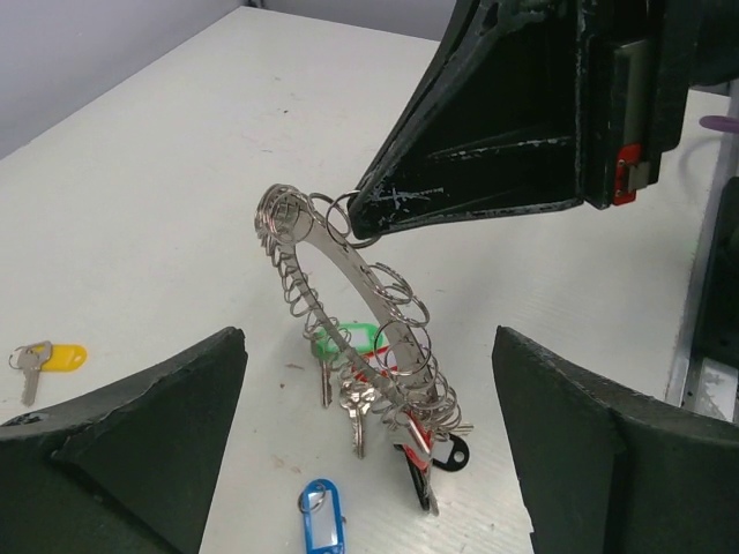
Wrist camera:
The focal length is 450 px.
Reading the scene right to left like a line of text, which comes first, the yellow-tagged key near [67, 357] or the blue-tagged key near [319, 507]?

the blue-tagged key

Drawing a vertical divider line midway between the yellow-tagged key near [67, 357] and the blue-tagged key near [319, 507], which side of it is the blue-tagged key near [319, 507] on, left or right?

right

